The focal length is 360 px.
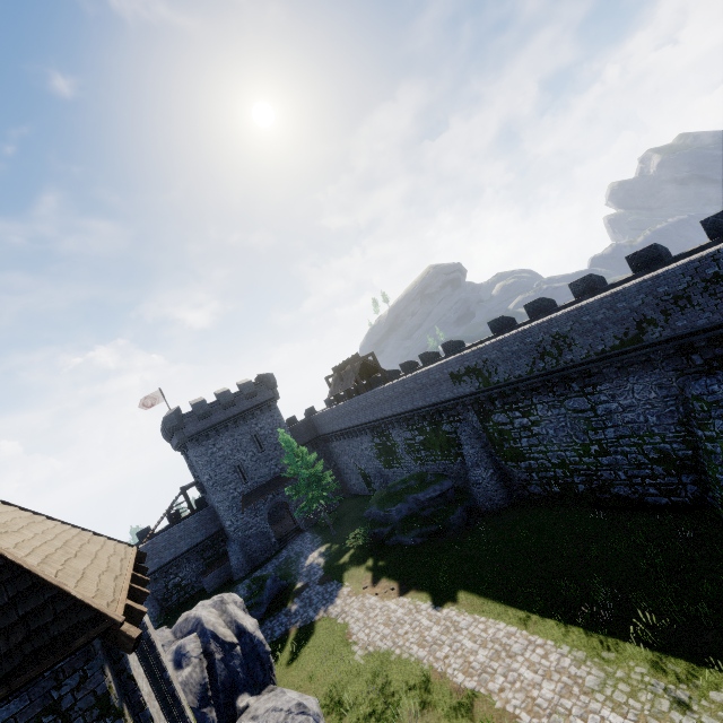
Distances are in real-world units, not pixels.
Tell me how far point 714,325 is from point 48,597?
19934 mm

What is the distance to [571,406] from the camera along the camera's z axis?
1911cm

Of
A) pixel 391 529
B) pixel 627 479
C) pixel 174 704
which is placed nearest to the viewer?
pixel 174 704

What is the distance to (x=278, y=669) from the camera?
18547 mm

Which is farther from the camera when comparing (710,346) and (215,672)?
(710,346)

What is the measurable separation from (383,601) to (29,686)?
1840 cm

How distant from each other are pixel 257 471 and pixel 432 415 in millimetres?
20741

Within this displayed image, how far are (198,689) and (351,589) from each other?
13245mm

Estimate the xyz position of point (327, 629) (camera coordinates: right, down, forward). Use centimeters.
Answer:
(-192, 1496, 2016)

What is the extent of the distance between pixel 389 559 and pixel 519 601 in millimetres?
10359

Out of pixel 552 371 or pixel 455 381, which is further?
pixel 455 381

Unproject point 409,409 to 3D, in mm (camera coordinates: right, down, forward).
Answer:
(3833, 3833, 28859)

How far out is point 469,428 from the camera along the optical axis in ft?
81.7

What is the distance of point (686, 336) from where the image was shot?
14062mm

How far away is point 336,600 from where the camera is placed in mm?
22500

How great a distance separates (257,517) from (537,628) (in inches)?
1153

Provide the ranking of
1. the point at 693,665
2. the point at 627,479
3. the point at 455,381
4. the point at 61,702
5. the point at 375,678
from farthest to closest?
the point at 455,381 > the point at 627,479 > the point at 375,678 > the point at 693,665 > the point at 61,702

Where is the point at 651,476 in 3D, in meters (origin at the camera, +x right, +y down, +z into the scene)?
(13.86, 5.49, 17.30)

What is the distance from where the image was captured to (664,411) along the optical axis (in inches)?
627

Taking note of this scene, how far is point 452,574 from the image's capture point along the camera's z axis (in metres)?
19.6

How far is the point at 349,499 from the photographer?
41.0 meters

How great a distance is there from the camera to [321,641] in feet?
63.7
